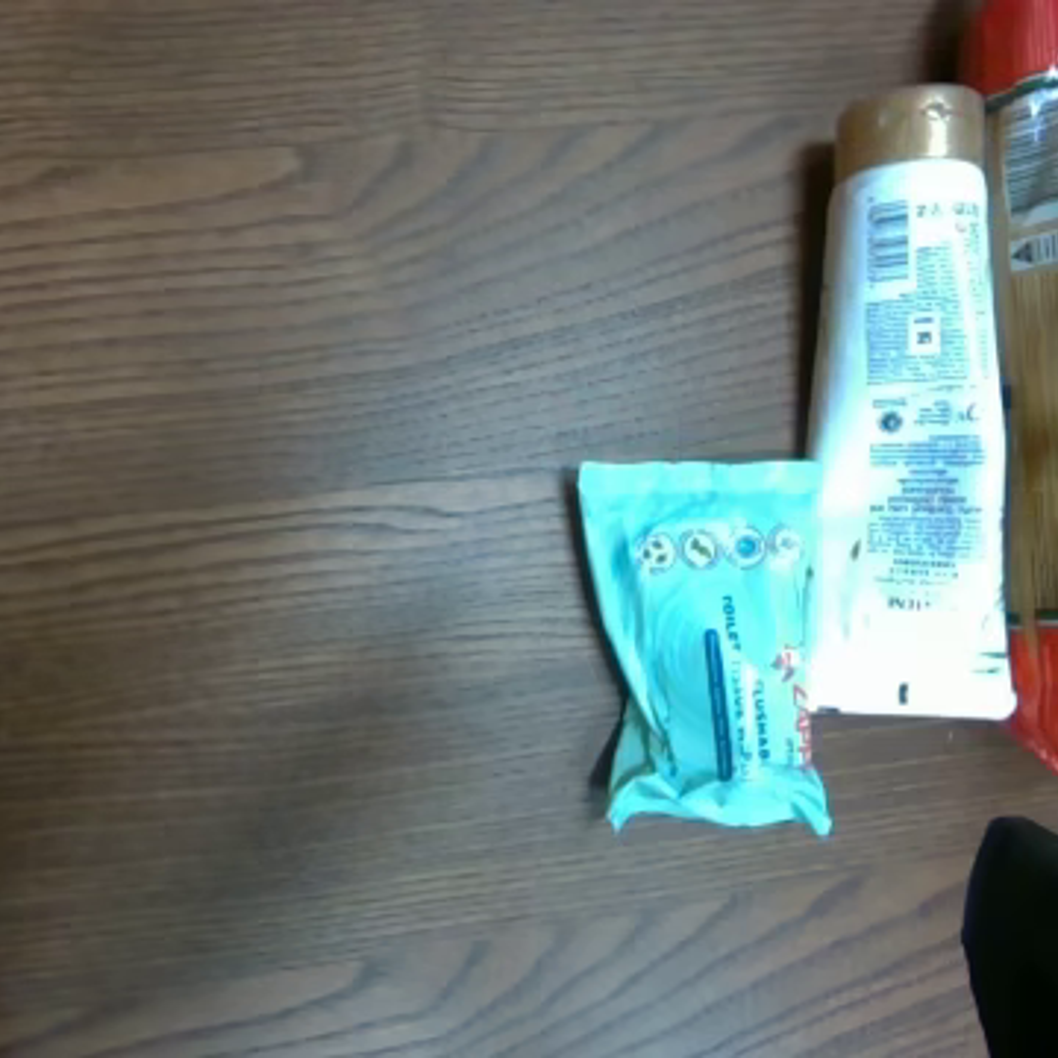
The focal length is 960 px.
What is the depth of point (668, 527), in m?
0.325
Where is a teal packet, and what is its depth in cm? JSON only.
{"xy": [697, 527], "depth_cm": 32.4}
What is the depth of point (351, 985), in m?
0.330
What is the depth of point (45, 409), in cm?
32.2
